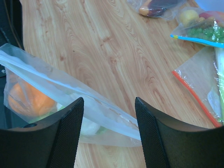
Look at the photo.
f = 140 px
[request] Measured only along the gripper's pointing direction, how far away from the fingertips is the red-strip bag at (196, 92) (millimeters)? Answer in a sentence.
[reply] Projected onto the approach axis, the distance from the fingertips to the red-strip bag at (196, 92) comes to 149 mm.
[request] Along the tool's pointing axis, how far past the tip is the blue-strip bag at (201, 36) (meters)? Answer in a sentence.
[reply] Only counting the approach direction, the blue-strip bag at (201, 36) is forward of the fingertip plane by 0.301 m.
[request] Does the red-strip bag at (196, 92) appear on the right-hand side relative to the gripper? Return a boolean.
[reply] true
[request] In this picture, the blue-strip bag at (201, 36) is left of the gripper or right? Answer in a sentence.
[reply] Relative to my fingers, the blue-strip bag at (201, 36) is on my right.
